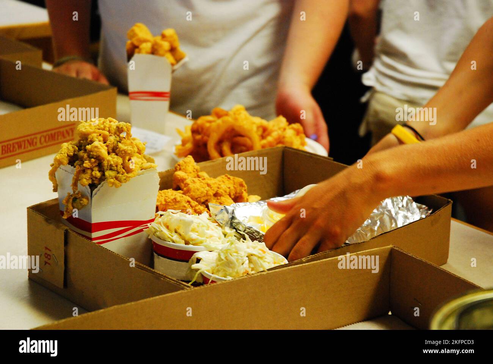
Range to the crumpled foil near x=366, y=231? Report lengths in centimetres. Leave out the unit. 106.5
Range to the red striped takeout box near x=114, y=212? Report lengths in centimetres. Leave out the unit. 99.9
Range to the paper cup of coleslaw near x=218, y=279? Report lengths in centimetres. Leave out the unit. 93.8
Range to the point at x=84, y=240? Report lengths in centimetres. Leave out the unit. 96.5
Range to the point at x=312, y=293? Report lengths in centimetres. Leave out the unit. 95.4
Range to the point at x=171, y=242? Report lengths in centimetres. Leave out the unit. 99.1
